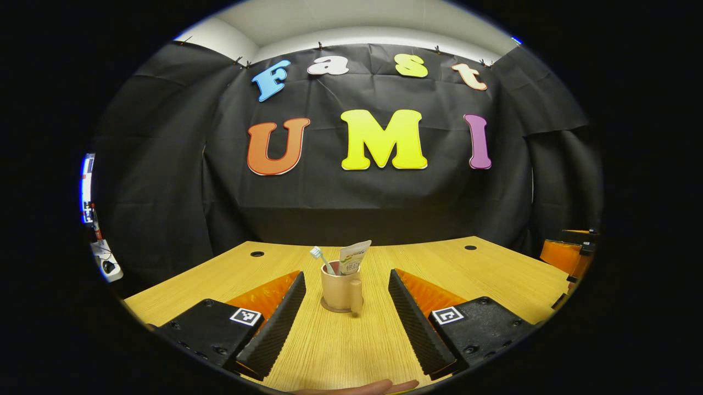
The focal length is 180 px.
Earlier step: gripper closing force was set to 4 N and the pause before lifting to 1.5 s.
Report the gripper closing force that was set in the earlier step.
4 N
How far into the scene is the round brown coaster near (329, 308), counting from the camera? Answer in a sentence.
From the lens, the round brown coaster near (329, 308) is about 10.9in away.
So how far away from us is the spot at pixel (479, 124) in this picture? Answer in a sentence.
Judging by eye, the spot at pixel (479, 124) is 23.7in from the camera.
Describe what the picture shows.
A fisheye view shows two black and orange gripper jaws on either side of a mug holding a toothbrush and a tube-like packet on a wooden table, with colourful letters spelling "Fast UMI" on a black curtain behind.
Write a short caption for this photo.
A gripper reaches toward a mug holding a toothbrush on a wooden table.
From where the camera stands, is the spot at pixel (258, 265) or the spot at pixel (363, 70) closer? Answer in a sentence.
Comparing the spot at pixel (258, 265) and the spot at pixel (363, 70), the smaller distance from the camera belongs to the spot at pixel (258, 265).
